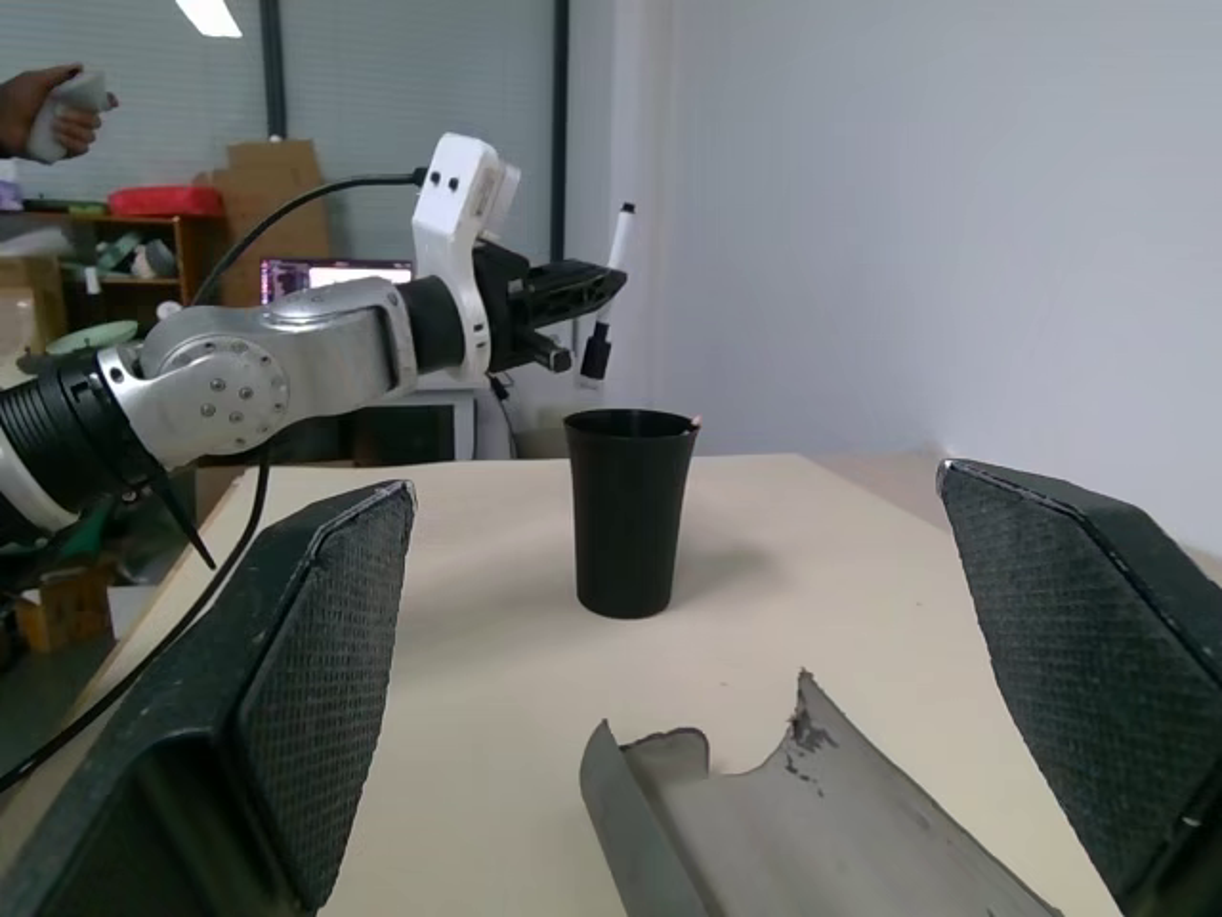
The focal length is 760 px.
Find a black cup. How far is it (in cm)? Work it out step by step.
Position in the image: (625, 577)
Endpoints: (575, 513), (680, 513)
Apparent size = 680 − 575 = 105 px
True size ≈ 6.5 cm
Distance = focal length × true size ÷ apparent size = 760 × 6.5 ÷ 105 = 47.0 cm
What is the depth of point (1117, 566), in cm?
6.7
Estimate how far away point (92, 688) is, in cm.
35.4
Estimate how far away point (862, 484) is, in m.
0.74
